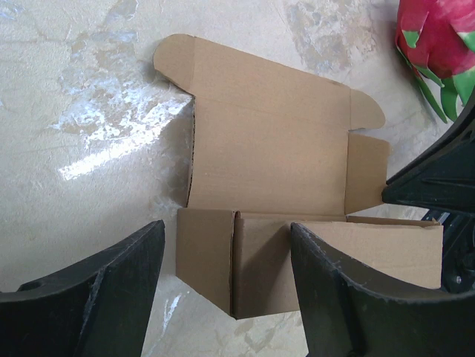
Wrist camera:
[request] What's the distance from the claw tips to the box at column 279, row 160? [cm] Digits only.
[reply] 13.4
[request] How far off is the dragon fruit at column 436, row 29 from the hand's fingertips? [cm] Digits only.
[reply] 33.1
